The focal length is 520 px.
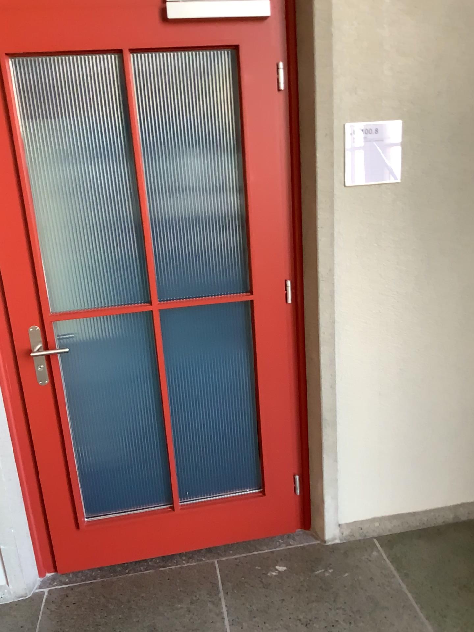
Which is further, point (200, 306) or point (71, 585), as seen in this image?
point (71, 585)

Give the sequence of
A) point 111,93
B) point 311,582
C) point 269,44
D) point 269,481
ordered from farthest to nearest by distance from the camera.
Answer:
point 111,93, point 269,481, point 311,582, point 269,44

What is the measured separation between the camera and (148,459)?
2113 millimetres

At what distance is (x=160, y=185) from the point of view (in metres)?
1.91

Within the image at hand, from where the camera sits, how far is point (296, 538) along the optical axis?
2.30 meters

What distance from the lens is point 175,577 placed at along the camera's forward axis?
213 centimetres

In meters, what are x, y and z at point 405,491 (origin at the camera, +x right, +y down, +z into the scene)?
(0.75, 0.80, 2.31)

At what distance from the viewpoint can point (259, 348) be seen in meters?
2.09

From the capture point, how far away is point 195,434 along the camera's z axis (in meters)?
2.12

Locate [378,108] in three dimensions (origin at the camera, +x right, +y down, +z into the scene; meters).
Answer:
(0.51, -0.72, 1.88)

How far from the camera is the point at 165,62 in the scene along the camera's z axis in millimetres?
1784

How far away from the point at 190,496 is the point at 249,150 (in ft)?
4.65

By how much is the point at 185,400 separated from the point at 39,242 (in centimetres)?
132

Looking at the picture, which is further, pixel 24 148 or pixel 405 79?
pixel 24 148

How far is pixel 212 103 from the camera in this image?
185cm

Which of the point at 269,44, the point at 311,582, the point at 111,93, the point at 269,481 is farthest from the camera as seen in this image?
the point at 111,93

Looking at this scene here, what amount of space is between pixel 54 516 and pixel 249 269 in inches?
49.9

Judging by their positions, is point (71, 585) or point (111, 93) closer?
point (71, 585)

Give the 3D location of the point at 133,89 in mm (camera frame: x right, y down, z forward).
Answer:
(-353, -758, 1806)

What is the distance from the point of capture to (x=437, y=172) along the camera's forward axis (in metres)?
1.97

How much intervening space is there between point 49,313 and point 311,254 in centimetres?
100

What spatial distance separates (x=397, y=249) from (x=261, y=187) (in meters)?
0.58

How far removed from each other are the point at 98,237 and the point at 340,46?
155 centimetres
